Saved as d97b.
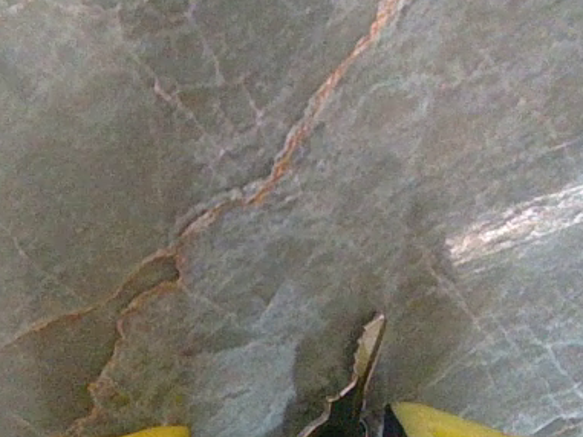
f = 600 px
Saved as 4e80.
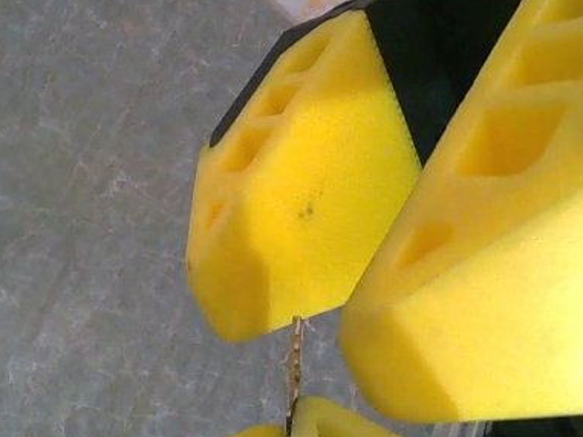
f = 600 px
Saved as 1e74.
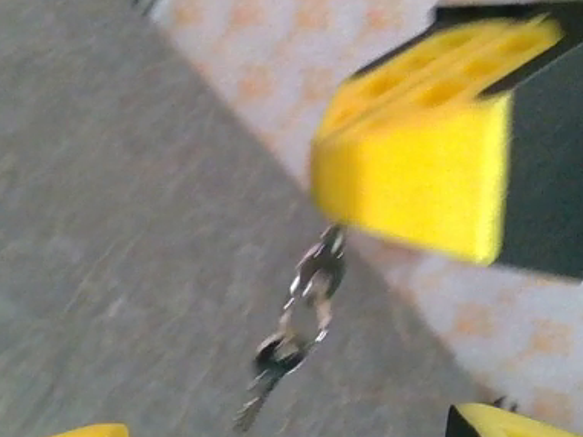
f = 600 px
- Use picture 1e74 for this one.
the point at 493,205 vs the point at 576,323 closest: point at 493,205
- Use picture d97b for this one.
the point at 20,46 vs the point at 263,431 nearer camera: point at 20,46
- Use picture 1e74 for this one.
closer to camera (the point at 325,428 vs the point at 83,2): point at 325,428
